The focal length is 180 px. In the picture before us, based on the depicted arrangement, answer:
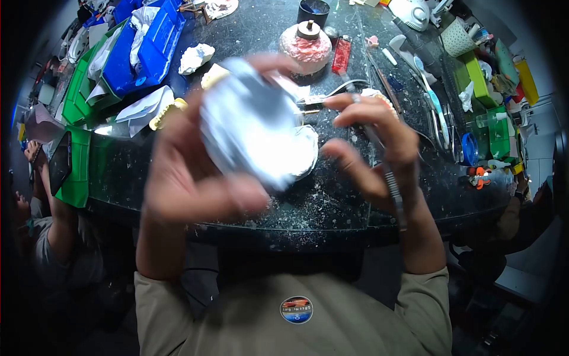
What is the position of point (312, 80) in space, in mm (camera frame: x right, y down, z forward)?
(33, -139, 244)

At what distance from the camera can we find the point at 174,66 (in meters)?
0.22

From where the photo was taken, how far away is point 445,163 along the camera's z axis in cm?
26.5

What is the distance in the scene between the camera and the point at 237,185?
0.08 metres

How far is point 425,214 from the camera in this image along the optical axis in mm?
171

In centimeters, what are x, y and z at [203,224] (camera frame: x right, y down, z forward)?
(-12.3, 7.2, 23.4)

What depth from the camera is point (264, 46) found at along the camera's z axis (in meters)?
0.24

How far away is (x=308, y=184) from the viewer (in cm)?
24.1

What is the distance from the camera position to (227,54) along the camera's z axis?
23.3 centimetres

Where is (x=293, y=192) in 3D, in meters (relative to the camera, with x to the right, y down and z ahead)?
(0.005, 0.024, 0.240)

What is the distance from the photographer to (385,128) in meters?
0.12

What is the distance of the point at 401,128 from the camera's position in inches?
4.77

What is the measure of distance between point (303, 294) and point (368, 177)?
21.3cm
